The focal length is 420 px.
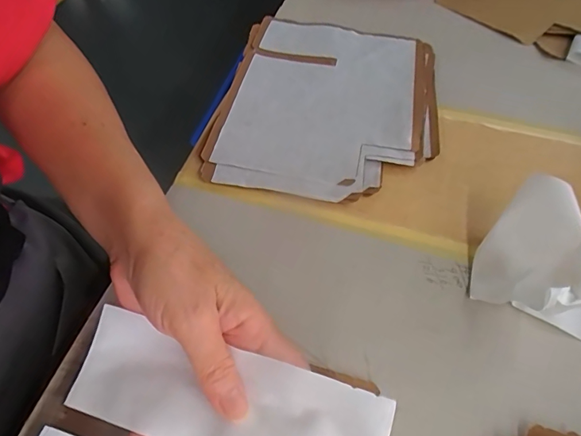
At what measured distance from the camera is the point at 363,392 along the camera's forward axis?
8.46 inches

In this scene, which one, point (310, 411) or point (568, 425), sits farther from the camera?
point (568, 425)

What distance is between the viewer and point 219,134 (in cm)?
38.9

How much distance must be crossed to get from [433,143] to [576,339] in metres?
0.20

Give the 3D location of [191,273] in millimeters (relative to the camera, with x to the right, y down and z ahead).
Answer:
(-53, 30, 224)

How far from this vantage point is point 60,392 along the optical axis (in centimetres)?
26.6

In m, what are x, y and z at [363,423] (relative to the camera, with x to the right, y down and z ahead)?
(0.037, 0.104, 0.212)

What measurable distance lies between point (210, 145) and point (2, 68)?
16.4 cm

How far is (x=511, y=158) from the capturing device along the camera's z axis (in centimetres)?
37.8

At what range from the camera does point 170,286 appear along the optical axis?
21.6cm

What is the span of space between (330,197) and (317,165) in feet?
0.12

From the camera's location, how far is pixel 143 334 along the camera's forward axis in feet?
0.80

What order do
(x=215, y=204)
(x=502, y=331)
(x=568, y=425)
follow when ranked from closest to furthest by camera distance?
(x=568, y=425) < (x=502, y=331) < (x=215, y=204)

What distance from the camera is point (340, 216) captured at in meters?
0.35

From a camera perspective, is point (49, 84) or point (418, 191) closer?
point (49, 84)

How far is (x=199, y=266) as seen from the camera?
22.8 cm

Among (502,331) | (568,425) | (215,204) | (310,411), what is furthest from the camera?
(215,204)

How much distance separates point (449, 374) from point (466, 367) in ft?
0.04

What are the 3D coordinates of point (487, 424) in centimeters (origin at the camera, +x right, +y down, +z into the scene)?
(12.3, 12.9, 26.3)

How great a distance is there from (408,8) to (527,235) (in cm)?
38.4

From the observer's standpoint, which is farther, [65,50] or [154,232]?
[65,50]

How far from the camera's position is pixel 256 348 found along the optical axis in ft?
0.76

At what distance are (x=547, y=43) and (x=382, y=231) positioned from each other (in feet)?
1.16
